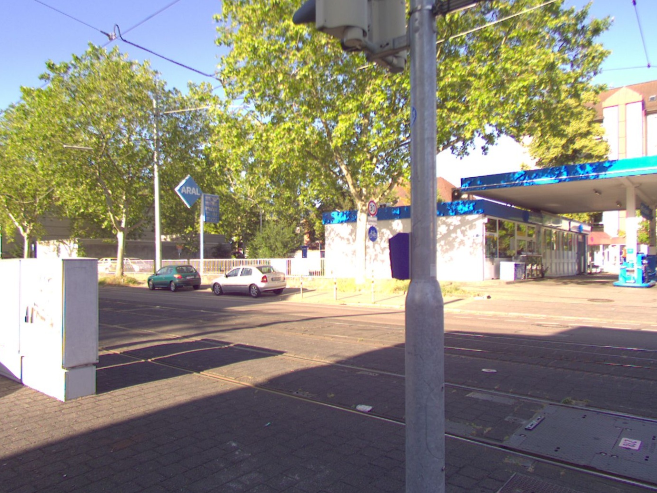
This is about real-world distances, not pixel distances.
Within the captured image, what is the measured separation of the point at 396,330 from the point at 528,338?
234 cm

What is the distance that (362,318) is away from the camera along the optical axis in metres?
11.8

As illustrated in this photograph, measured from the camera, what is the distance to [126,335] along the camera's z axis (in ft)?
28.7

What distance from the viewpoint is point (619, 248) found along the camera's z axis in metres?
48.9

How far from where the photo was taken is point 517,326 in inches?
420

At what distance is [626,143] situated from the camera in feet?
170

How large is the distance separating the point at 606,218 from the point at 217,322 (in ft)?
173

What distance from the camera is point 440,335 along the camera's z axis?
8.82m

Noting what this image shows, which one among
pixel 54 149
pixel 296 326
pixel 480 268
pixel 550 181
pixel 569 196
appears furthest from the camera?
pixel 54 149

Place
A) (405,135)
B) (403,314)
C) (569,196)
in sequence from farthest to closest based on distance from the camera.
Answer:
(569,196), (403,314), (405,135)

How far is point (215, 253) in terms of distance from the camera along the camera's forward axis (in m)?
54.0

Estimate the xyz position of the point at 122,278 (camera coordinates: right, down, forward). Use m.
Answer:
(-13.88, 2.13, 31.09)

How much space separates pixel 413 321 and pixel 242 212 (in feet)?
157

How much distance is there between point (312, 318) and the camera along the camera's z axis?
11.4 m

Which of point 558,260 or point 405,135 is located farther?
point 558,260

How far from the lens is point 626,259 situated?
162 feet

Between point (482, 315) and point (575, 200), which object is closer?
point (482, 315)

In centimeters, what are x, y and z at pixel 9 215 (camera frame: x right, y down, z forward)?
(-2948, -281, 4207)

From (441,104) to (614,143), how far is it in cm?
5919

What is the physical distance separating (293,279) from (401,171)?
1215cm

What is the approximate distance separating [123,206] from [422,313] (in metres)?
28.3

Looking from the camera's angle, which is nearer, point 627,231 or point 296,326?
point 296,326

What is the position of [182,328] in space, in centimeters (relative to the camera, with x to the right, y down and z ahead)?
(-299, 163, 951)
